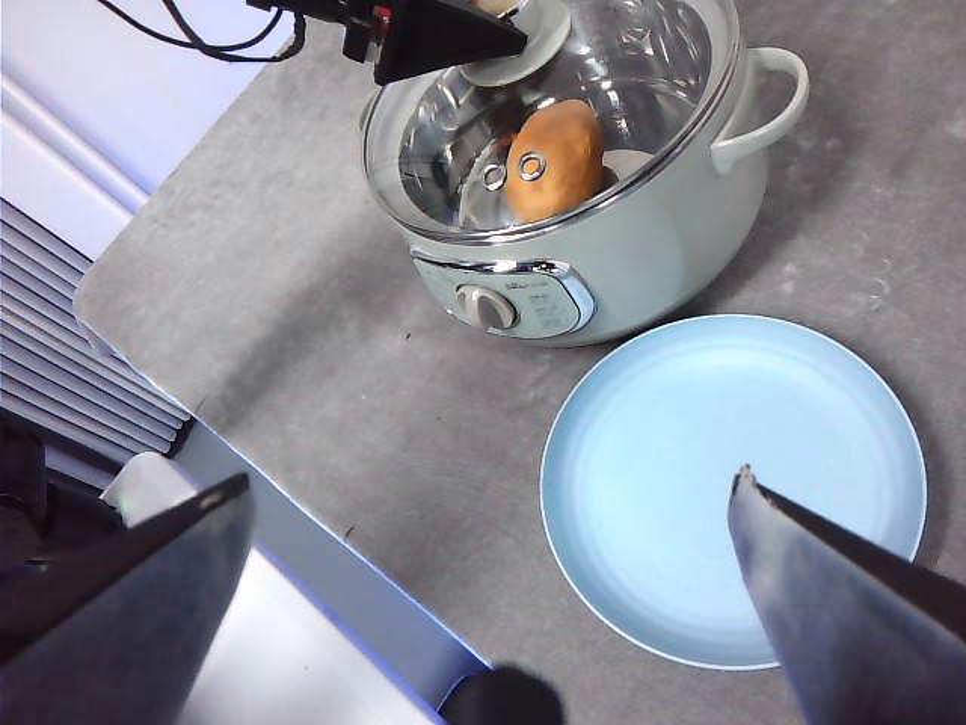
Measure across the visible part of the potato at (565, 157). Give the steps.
True size ≈ 6.4 cm
Opposite edges: (508, 169), (602, 150)
Size in the image = √((602 - 508)² + (169 - 150)²) = 96 px
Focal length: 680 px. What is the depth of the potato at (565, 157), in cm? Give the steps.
Distance from the camera = focal length × true size / size in the image = 680 × 6.4 / 96 = 45.3 cm
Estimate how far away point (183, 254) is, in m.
0.736
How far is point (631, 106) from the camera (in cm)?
49.9
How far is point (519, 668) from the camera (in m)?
0.389
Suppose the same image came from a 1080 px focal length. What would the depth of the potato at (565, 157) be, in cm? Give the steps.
Distance from the camera = focal length × true size / size in the image = 1080 × 6.4 / 96 = 72.0 cm
